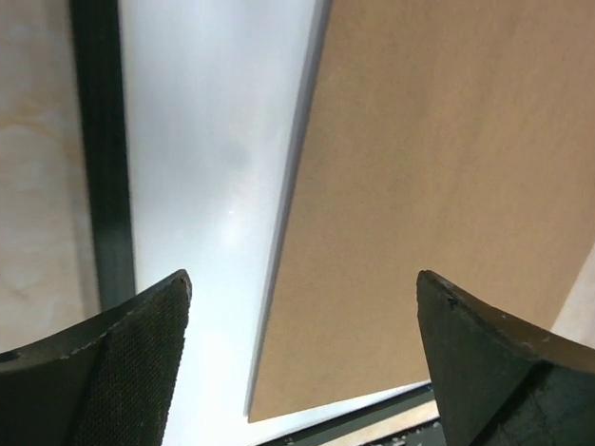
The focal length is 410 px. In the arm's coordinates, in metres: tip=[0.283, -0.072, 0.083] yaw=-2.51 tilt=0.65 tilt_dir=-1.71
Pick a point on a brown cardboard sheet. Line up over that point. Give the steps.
Brown cardboard sheet: pixel (486, 104)
Where the gripper would land: (239, 216)
Gap right in the image ≈ 0.160 m
Gap up in the image ≈ 0.046 m
Image right, in the arm's axes = (cos(yaw), sin(yaw)) = (cos(-2.51), sin(-2.51)) = (-0.807, -0.590)
Image up, in the arm's axes = (-sin(yaw), cos(yaw)) = (0.590, -0.807)
Move = gap right × image right + gap up × image up = 0.160 × (-0.807, -0.590) + 0.046 × (0.590, -0.807) = (-0.102, -0.132) m
Goal = tip + move = (0.283, -0.072) + (-0.102, -0.132) = (0.181, -0.204) m
Distance to move = √((-0.102)² + (-0.132)²) = 0.167 m
Already lined up (within 0.02 m)? 0.167 ≥ 0.02, so no
